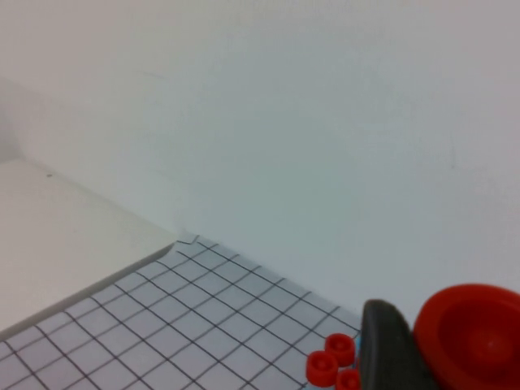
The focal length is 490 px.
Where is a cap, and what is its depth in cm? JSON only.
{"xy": [322, 365], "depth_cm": 44.4}
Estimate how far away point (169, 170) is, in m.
0.812
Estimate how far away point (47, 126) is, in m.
1.031
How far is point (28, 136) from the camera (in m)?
1.109
